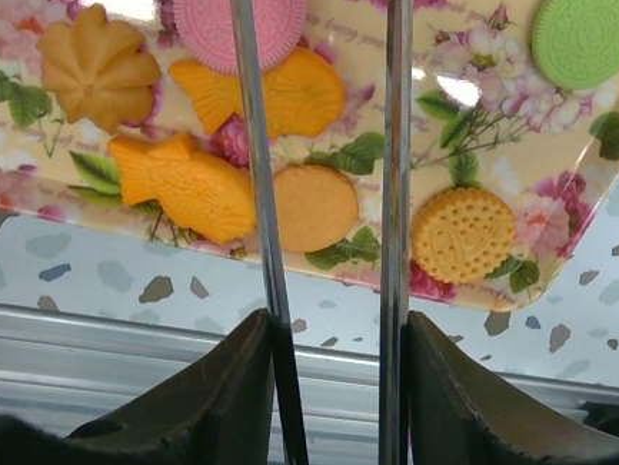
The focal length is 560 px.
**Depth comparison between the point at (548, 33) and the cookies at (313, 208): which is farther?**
The cookies at (313, 208)

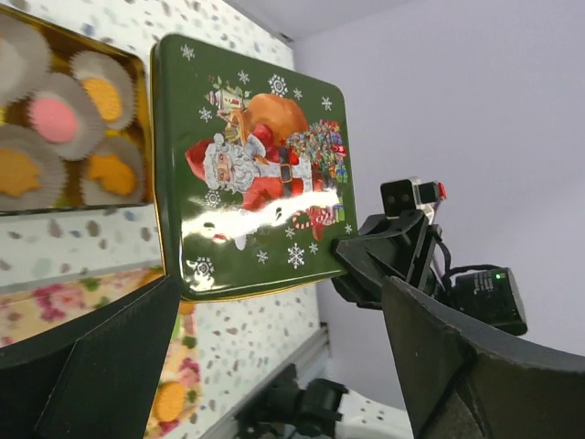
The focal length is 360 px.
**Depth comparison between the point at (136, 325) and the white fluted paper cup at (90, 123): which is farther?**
The white fluted paper cup at (90, 123)

